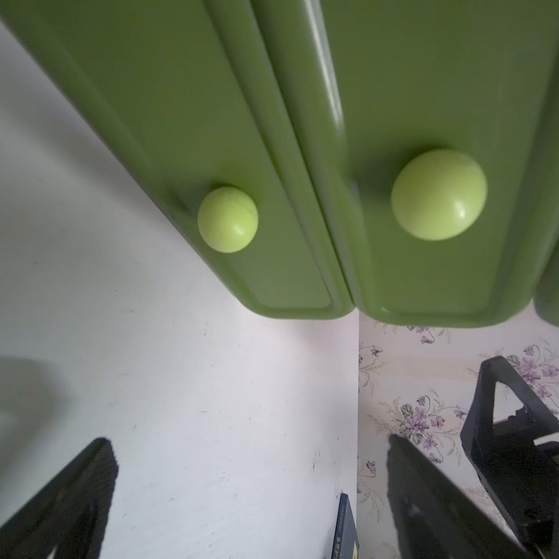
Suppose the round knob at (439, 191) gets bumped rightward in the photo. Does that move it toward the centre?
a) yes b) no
b
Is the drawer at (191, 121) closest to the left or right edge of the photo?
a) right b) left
b
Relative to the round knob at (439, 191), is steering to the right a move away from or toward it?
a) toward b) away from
a
